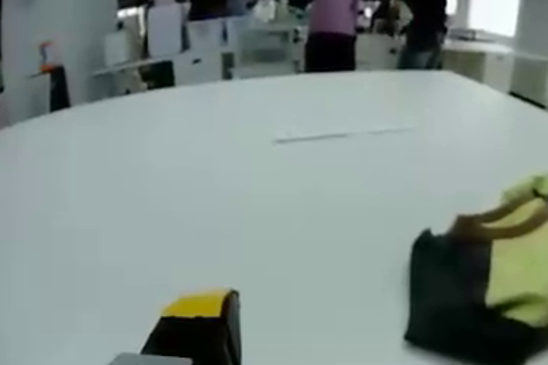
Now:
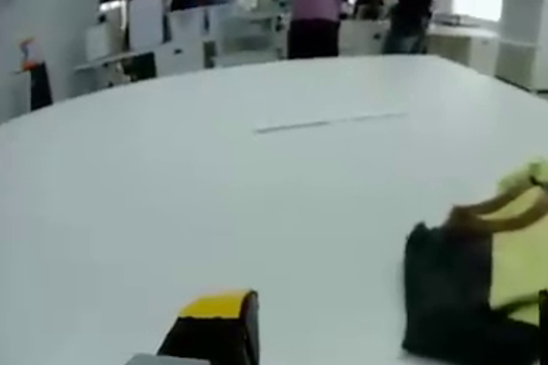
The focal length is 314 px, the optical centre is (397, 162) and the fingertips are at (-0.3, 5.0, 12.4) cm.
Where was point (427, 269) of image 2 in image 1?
[432, 271]
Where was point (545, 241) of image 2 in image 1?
[542, 249]
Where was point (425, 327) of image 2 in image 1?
[428, 324]
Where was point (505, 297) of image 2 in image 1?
[500, 298]
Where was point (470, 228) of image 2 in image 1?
[472, 235]
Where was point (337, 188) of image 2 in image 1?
[350, 196]
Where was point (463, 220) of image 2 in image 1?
[466, 228]
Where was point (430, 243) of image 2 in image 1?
[435, 248]
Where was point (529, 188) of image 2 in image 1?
[531, 199]
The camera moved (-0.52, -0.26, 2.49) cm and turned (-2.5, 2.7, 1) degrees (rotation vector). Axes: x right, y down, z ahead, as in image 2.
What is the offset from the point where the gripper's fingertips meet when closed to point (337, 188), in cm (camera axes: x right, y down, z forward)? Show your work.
Match in image 1: (350, 196)
Lens distortion: small
Without the rotation = (350, 196) rotated by (2.5, -2.7, -1) degrees = (335, 183)
Parallax in y = 183 − 188 = -5 px, too small to triangulate
Depth by eye ≈ 36.5 cm
Right of the camera = (x − centre x) × depth ÷ focal length = (337 − 397) × 36.5 ÷ 314 = -7.0 cm
Down from the camera = (y − centre y) × depth ÷ focal length = (188 − 162) × 36.5 ÷ 314 = 3.0 cm
From the fingertips = (right, down, depth) − fingertips = (-7.0, 3.0, 36.5) − (-0.3, 5.0, 12.4) = (-6.7, -2.0, 24.1) cm
Between the fingers? no
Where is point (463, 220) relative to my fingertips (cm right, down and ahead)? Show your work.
Match in image 1: (466, 228)
Lens distortion: too large to triangulate
Depth by eye ≈ 27.9 cm
Right of the camera ≈ 6.0 cm
Down from the camera ≈ 5.4 cm
From the fingertips = (right, down, depth) − fingertips = (6.0, 5.4, 27.9) − (-0.3, 5.0, 12.4) = (6.3, 0.4, 15.5) cm
Between the fingers? no
